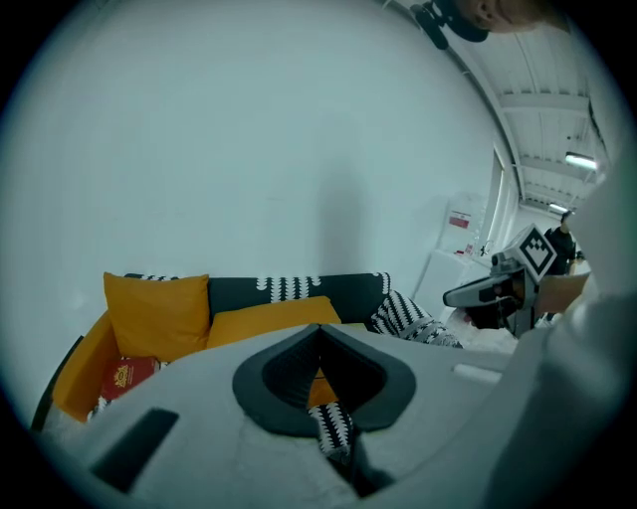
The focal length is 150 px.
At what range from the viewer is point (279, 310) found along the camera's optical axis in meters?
0.580

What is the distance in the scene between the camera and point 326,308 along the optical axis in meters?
0.632

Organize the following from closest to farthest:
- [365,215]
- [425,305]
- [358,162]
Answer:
[358,162] < [365,215] < [425,305]

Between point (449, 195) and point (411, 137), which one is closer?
point (411, 137)

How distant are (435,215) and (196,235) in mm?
1472

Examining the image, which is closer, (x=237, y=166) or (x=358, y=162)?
(x=237, y=166)

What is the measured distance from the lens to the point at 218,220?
54.3cm

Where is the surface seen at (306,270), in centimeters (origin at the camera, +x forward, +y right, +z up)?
(75.6, -6.7, -9.4)

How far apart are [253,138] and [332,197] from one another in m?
0.419

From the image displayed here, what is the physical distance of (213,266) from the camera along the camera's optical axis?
0.595m

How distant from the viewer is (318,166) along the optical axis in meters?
0.599

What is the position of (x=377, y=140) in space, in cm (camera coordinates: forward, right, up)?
(63.2, 29.7, 57.0)

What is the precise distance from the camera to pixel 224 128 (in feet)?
1.392

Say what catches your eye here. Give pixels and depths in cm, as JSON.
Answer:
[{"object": "white wall", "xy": [298, 150], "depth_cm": 54.9}]

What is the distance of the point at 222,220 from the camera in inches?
21.60

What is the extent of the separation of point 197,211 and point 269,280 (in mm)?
434

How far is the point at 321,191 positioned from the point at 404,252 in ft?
2.327

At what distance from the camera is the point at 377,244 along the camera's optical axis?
85.0 cm
